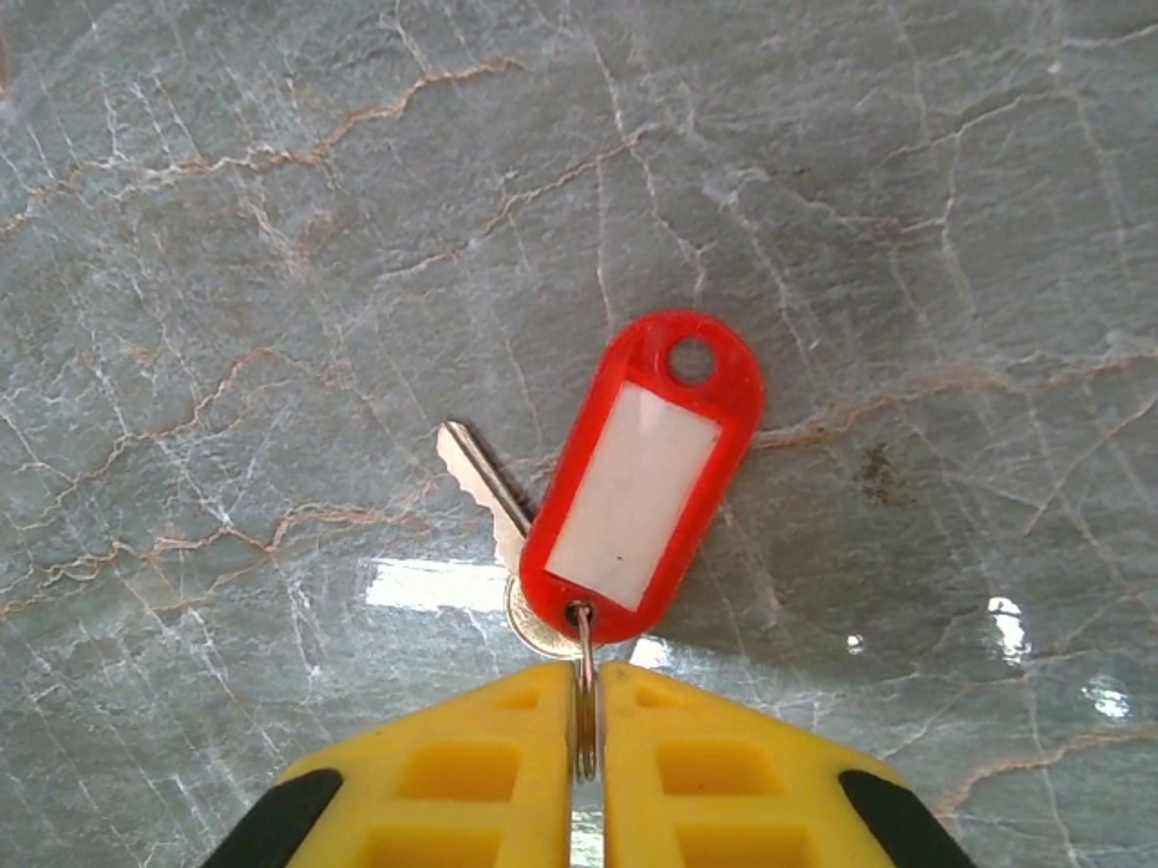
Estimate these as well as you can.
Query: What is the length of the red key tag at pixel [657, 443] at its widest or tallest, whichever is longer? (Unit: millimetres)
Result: ~48mm.
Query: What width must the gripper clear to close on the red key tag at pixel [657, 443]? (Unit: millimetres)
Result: ~21mm.
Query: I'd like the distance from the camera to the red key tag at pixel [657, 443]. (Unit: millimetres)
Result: ~93mm.
